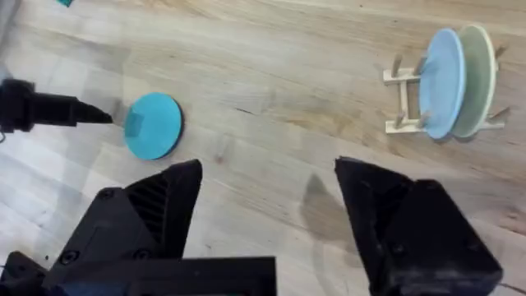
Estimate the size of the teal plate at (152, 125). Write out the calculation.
Actual span: about 11.7 cm
Edge pixels: (154, 92), (154, 159)
Apparent span = 159 - 92 = 67 px
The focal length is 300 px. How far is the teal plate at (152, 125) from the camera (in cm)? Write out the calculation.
Distance = focal length * actual span / apparent span = 300 * 11.7 / 67 = 52.4 cm
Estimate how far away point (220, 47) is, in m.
0.50
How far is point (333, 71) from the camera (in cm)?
42.9
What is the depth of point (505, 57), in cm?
36.4
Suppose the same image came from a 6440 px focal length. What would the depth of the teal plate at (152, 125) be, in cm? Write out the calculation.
Distance = focal length * actual span / apparent span = 6440 * 11.7 / 67 = 1124.6 cm
